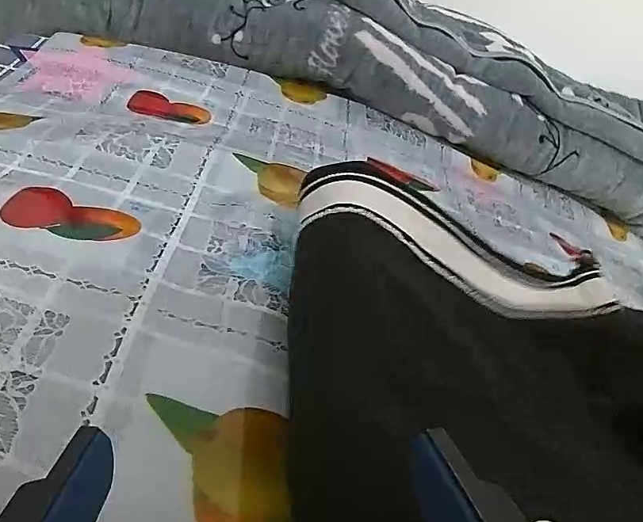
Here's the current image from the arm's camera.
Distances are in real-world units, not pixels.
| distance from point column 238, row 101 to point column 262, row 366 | 35.5 centimetres |
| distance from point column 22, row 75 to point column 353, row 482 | 47.3 centimetres |
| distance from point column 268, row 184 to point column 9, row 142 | 19.7 centimetres |
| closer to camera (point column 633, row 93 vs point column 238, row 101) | point column 238, row 101 |
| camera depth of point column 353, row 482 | 14.8 centimetres |
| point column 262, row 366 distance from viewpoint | 21.3 centimetres |
